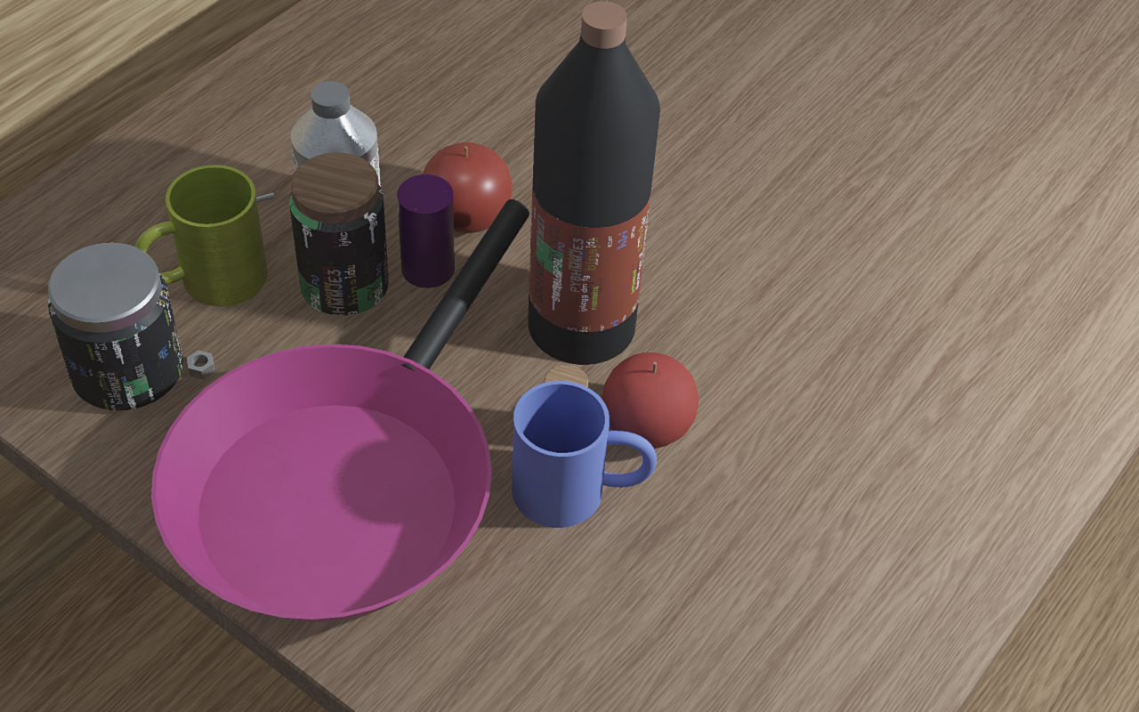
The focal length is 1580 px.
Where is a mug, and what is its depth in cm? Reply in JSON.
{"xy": [571, 475], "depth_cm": 111.1}
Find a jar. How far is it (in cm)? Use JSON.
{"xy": [339, 233], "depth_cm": 120.3}
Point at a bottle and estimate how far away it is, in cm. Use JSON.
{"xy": [591, 194], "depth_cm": 111.6}
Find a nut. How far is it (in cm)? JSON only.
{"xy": [197, 360], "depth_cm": 124.0}
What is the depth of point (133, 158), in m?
1.389
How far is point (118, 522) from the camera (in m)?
1.146
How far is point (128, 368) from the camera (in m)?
1.170
